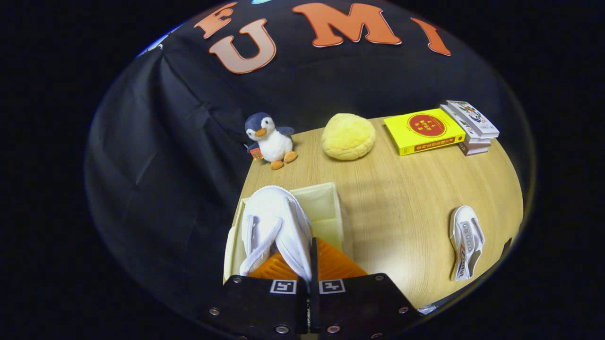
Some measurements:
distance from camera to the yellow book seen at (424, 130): 37 centimeters.
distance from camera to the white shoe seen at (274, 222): 13 centimeters.
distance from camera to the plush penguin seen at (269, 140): 49 centimeters.
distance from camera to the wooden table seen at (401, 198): 34 centimeters.
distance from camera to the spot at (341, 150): 42 centimeters.
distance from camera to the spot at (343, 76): 48 centimeters.
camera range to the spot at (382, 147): 46 centimeters.
